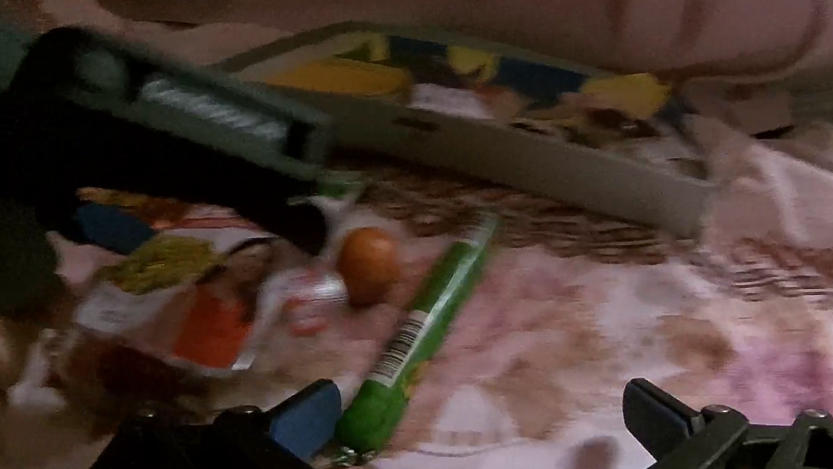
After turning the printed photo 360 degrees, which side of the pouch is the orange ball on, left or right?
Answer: Right
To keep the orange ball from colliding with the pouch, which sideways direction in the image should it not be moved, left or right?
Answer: Left
